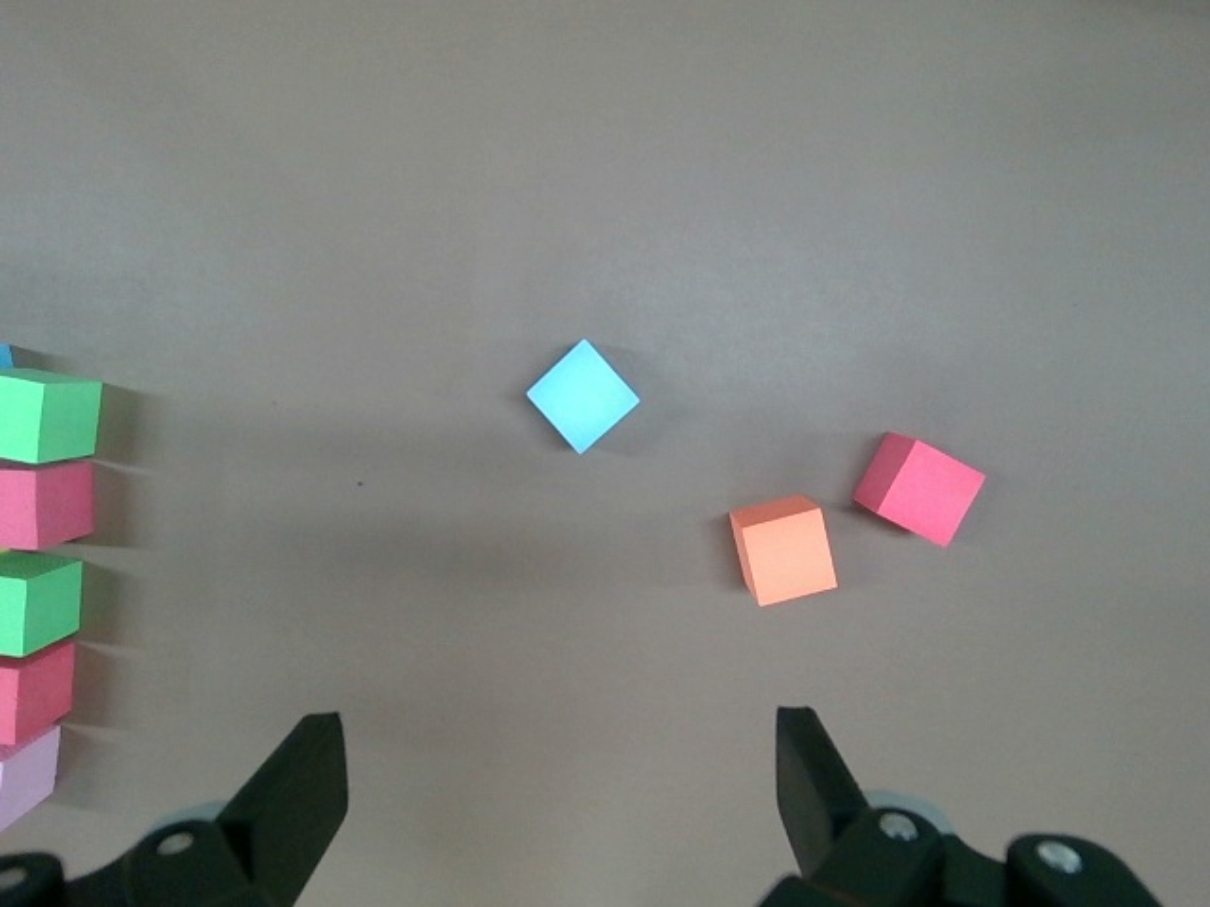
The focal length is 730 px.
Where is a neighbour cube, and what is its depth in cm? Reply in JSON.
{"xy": [783, 547], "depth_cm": 54.1}
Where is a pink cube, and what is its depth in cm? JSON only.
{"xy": [914, 486], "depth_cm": 53.9}
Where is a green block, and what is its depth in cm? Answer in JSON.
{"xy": [48, 410], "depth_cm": 52.9}
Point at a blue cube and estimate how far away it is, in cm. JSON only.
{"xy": [581, 395], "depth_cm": 52.9}
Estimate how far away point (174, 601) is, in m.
0.60
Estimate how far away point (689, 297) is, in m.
0.58
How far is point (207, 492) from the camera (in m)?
0.59
